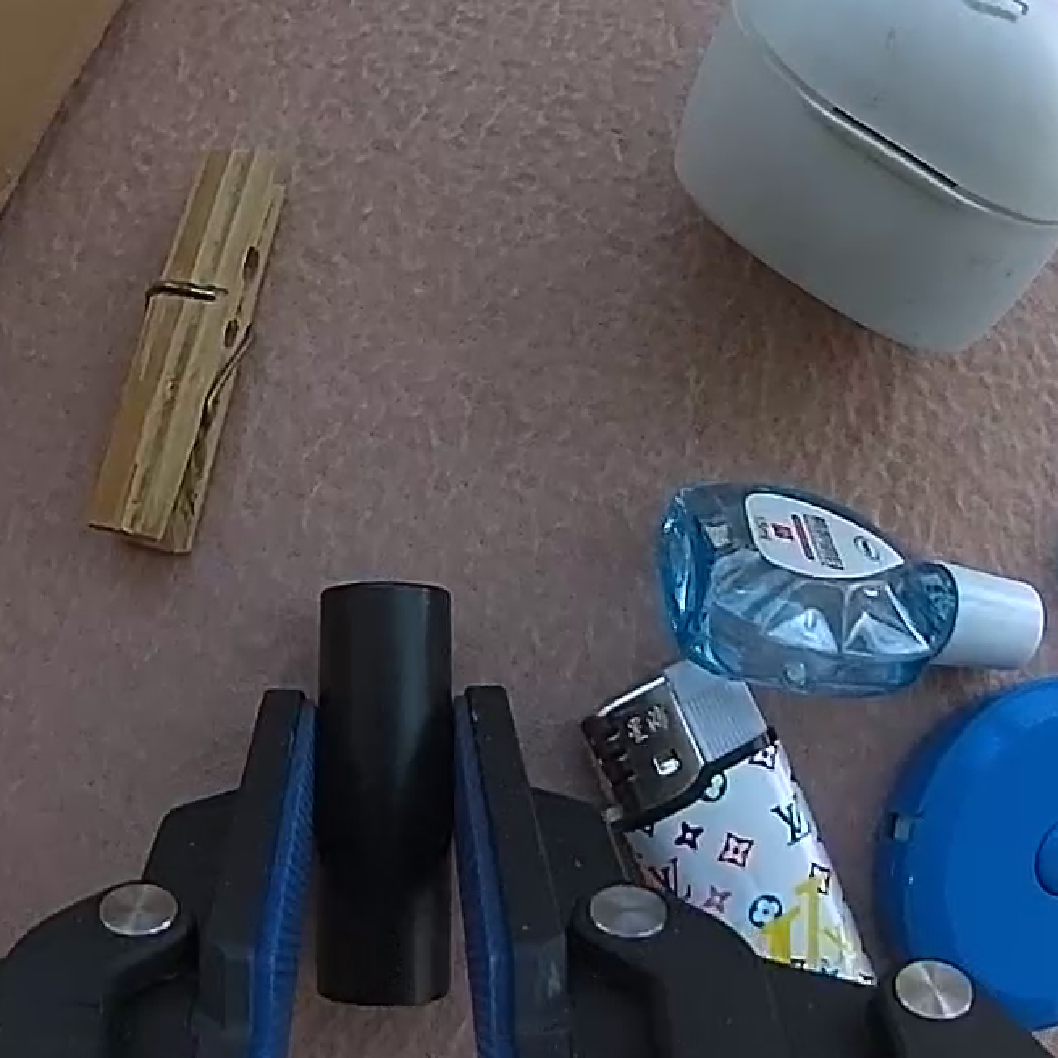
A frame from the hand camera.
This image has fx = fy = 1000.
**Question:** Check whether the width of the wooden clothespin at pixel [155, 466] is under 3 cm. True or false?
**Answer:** True.

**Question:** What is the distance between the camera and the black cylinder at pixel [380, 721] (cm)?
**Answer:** Approximately 11.5 cm.

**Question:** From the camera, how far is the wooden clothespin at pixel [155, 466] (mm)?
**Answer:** Somewhere near 129 mm.

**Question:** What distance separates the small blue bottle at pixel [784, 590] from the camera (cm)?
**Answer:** 10.6 cm from the camera.

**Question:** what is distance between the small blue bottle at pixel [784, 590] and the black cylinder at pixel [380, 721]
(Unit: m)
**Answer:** Around 0.049 m.

